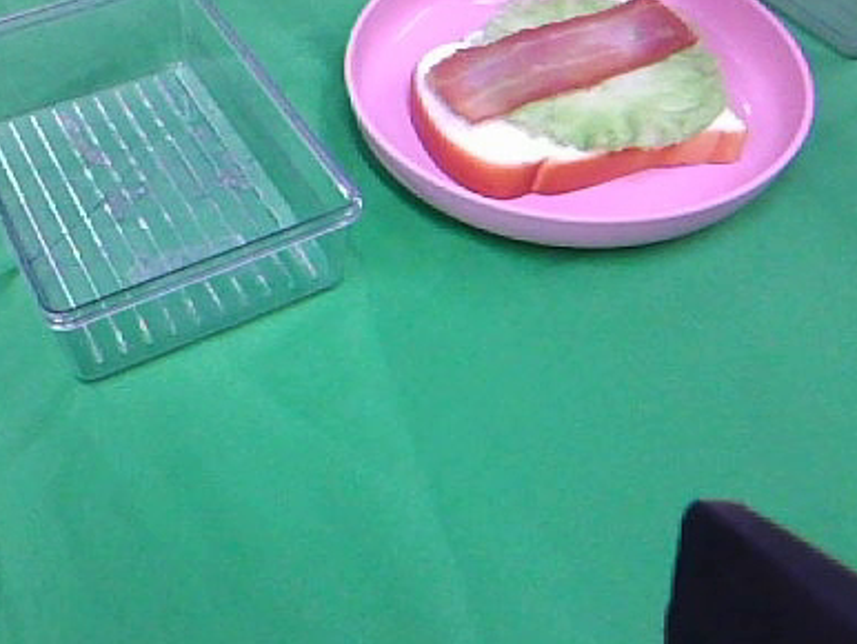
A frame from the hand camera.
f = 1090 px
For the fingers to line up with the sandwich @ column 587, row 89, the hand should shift 0.152 m right.
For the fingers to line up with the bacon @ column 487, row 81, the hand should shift 0.106 m right.
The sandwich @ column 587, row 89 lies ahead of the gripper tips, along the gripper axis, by 0.400 m.
